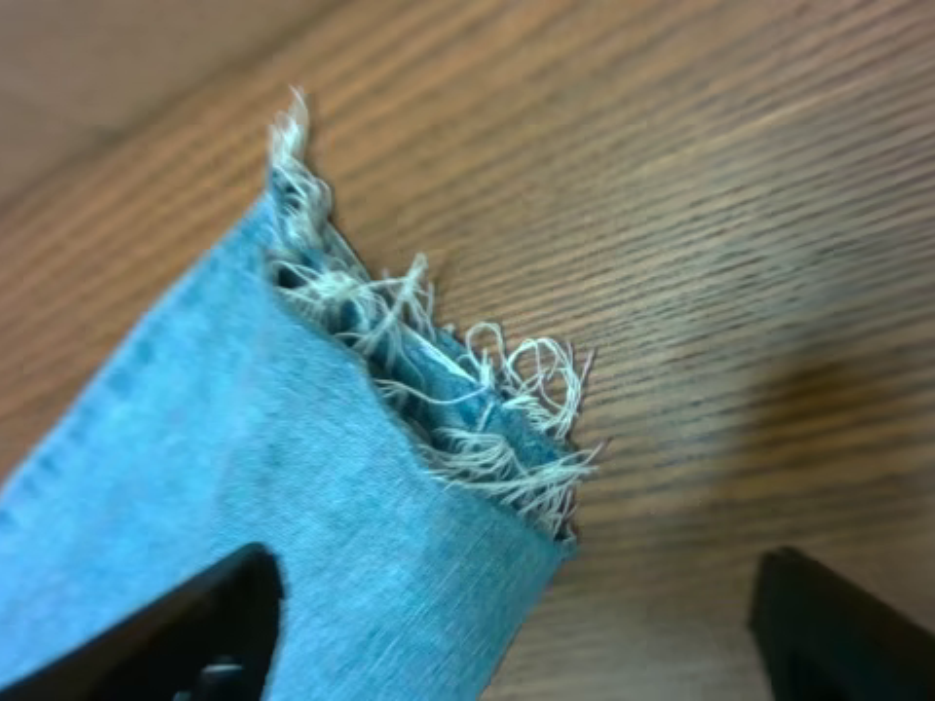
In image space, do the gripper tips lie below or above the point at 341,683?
In the 2D image, the gripper tips are above the point at 341,683.
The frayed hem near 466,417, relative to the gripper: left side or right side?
Pretty sure it's left.
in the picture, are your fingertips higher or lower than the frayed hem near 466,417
In the picture, the fingertips appear lower than the frayed hem near 466,417.
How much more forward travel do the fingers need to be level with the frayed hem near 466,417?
It's 72 mm.
